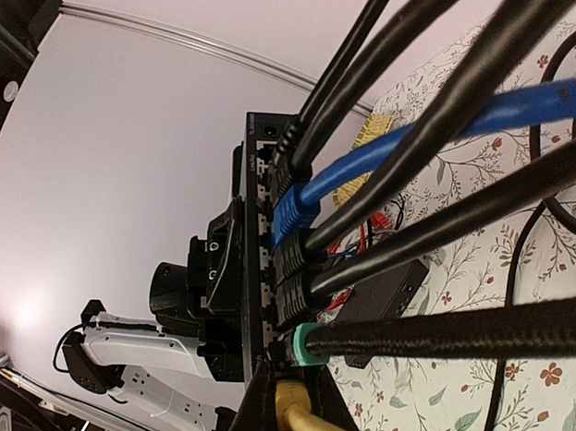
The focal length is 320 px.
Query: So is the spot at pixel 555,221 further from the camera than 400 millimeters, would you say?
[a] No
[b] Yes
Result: a
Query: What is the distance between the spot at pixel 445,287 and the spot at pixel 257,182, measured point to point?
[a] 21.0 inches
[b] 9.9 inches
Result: b
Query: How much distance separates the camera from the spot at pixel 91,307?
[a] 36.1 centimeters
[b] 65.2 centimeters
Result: a
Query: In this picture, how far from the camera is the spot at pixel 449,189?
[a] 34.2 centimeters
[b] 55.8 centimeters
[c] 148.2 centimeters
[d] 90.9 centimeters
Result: a
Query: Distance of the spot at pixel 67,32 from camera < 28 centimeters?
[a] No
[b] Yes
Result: a
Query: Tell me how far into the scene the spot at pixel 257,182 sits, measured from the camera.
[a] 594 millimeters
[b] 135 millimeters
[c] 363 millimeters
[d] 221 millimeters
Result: b
